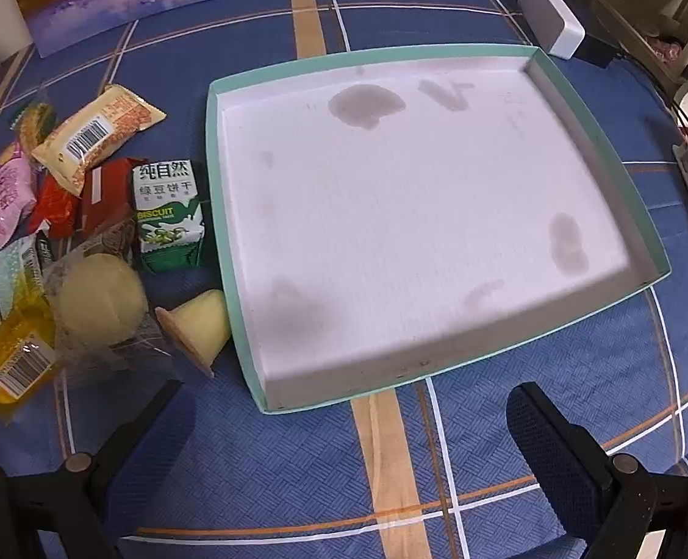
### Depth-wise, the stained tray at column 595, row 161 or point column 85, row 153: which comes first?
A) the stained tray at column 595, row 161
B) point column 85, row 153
B) point column 85, row 153

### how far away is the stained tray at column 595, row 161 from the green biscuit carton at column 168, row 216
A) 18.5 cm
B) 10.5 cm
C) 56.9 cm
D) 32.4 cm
D) 32.4 cm

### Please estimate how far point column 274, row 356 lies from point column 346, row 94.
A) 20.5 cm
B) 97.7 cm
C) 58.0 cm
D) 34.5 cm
A) 20.5 cm

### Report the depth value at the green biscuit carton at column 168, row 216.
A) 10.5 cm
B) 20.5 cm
B) 20.5 cm

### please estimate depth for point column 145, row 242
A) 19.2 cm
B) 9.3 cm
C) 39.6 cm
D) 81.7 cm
A) 19.2 cm

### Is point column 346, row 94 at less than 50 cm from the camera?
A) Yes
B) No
A) Yes

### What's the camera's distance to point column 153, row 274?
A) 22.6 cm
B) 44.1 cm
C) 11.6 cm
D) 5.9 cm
A) 22.6 cm

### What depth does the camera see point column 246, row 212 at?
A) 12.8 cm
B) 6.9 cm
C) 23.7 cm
C) 23.7 cm

